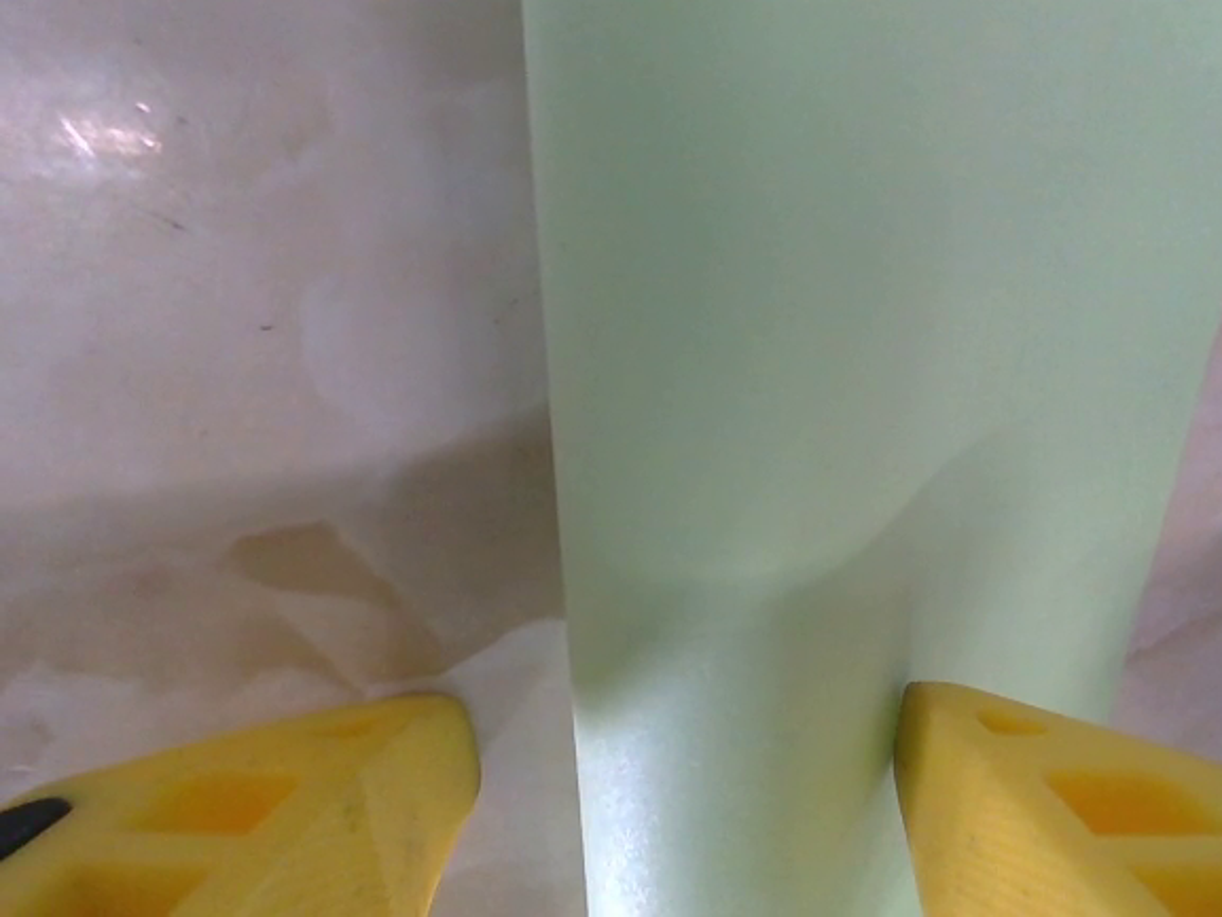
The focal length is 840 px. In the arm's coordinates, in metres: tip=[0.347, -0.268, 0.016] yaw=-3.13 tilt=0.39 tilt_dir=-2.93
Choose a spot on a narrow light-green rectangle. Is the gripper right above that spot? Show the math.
Narrow light-green rectangle: pixel (890, 282)
Spot straight below the gripper: (670, 719)
Error right in the image ≈ 0.023 m
Error up in the image ≈ 0.048 m
Image right, in the arm's axes = (cos(yaw), sin(yaw)) = (cos(-3.13), sin(-3.13)) = (-1.000, -0.012)
Image up, in the arm's axes = (-sin(yaw), cos(yaw)) = (0.012, -1.000)
Move = error right * image right + error up * image up = 0.023 * (-1.000, -0.012) + 0.048 * (0.012, -1.000) = (-0.022, -0.048) m
Goal = tip + move = (0.347, -0.268) + (-0.022, -0.048) = (0.325, -0.316) m
Length of the move = sqrt((-0.022)^2 + (-0.048)^2) = 0.053 m
Lined up (within 0.02 m)? 0.053 >= 0.02, so no
